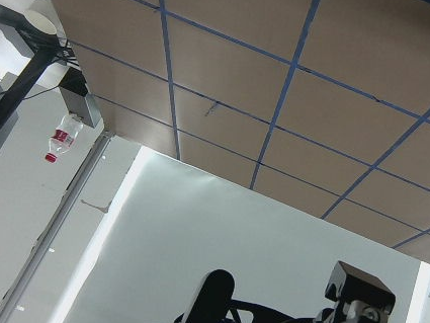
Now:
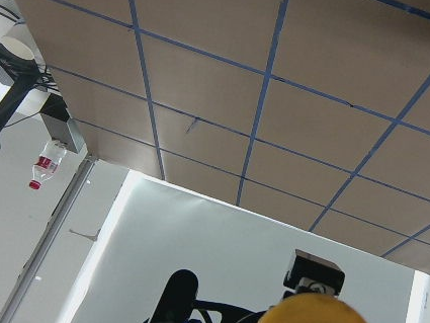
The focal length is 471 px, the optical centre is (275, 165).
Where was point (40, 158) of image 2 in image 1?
[57, 131]
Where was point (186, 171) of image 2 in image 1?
[202, 153]
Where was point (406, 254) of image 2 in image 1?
[417, 247]
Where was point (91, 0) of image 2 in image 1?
out of view
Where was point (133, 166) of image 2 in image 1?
[148, 144]
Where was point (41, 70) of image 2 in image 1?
[62, 44]
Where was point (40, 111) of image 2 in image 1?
[59, 85]
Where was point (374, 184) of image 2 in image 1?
[393, 179]
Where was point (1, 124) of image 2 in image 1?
[20, 96]
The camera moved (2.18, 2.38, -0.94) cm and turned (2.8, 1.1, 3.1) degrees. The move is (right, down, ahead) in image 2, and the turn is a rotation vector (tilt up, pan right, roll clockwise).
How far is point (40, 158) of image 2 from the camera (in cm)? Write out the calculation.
In image 1: (57, 131)
Lens distortion: small
Without the rotation = (57, 131) rotated by (-2.8, -1.1, -3.1) degrees = (45, 166)
Shift in y = 166 − 158 = 8 px, too small to triangulate
Depth by eye ≈ 145.0 cm
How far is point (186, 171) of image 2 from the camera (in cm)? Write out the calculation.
In image 1: (202, 153)
Lens distortion: small
Without the rotation = (202, 153) rotated by (-2.8, -1.1, -3.1) degrees = (193, 180)
Shift in y = 180 − 171 = 9 px, too small to triangulate
Depth by eye ≈ 132.8 cm
